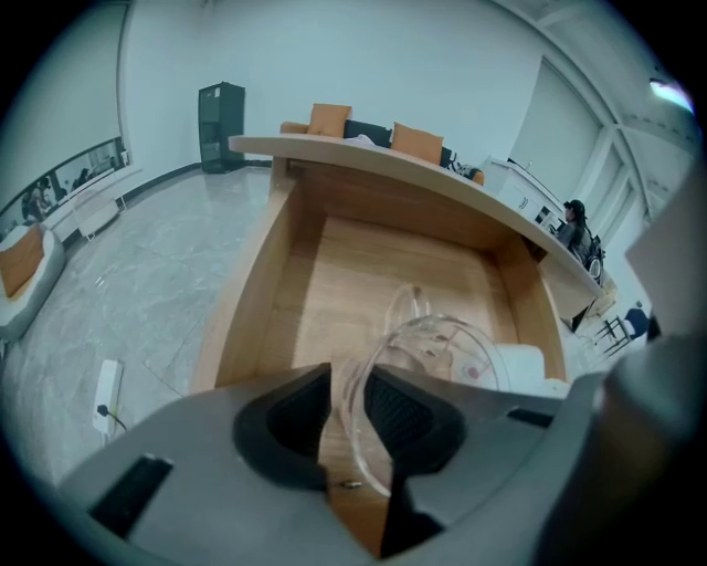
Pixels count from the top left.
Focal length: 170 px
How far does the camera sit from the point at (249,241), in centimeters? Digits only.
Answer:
10.4
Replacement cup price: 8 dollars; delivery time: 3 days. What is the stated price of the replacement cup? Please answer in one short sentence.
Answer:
The replacement cup is priced at 8 dollars.
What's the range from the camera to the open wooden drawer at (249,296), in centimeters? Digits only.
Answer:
9.6
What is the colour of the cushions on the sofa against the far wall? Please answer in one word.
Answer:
Orange
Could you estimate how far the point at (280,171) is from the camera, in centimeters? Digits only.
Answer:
15.0
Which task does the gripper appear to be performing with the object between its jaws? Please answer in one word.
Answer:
Grasping
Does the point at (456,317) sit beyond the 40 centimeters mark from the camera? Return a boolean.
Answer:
False
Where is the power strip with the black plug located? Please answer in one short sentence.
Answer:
The power strip is on the grey floor.
